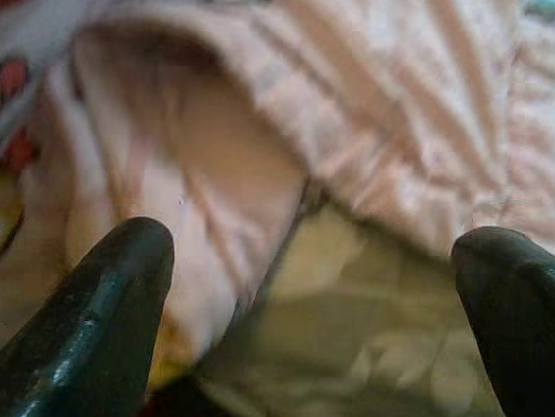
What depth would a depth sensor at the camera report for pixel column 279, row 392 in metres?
0.302
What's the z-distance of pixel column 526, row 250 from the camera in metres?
0.079
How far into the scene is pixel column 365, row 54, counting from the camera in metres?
0.292
